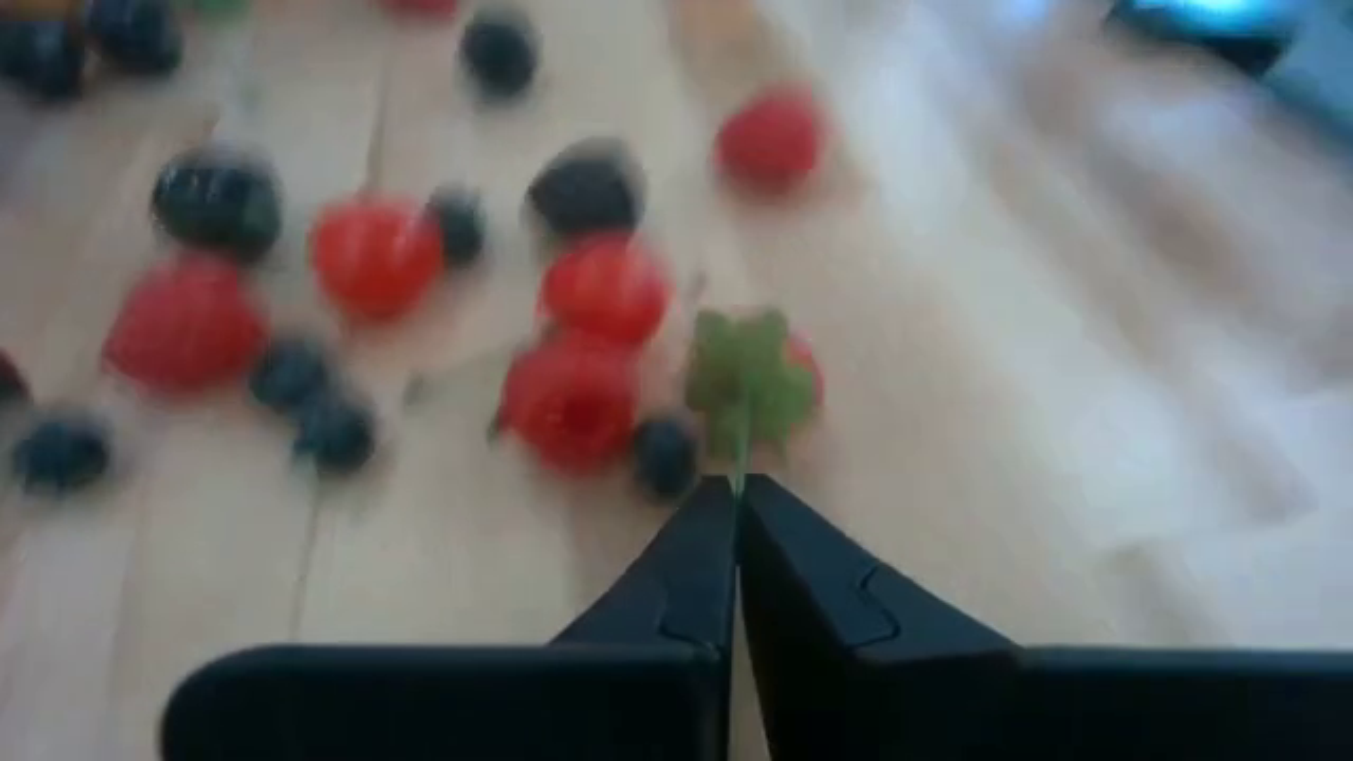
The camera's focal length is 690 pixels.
**Question:** Suppose the camera sits at the origin with axes x right, y down, z forward. Where, in cm, is the red raspberry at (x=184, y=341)?
**Answer:** -8.9, -0.8, 12.1

**Question:** What is the 3D position of the small red berry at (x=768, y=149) relative to the camera, given as x, y, z in cm with axes x right, y down, z forward?
**Answer:** 2.2, -5.9, 16.9

